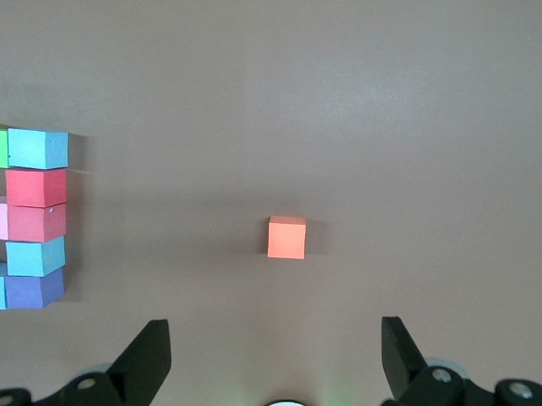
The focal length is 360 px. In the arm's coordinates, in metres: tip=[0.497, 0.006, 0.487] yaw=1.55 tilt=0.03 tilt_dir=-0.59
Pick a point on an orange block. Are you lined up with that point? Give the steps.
Orange block: pixel (285, 229)
Where the gripper would land: (294, 189)
Offset right in the image ≈ -0.016 m
Offset up in the image ≈ -0.060 m
Image right, in the arm's axes = (cos(yaw), sin(yaw)) = (cos(1.55), sin(1.55)) = (0.021, 1.000)
Image up, in the arm's axes = (-sin(yaw), cos(yaw)) = (-1.000, 0.021)
Move = offset right × image right + offset up × image up = -0.016 × (0.021, 1.000) + (-0.060) × (-1.000, 0.021) = (0.060, -0.017) m
Goal = tip + move = (0.497, 0.006) + (0.060, -0.017) = (0.557, -0.011) m
Length of the move = √(0.060² + (-0.017)²) = 0.062 m
Lined up (within 0.02 m)? 0.062 ≥ 0.02, so no
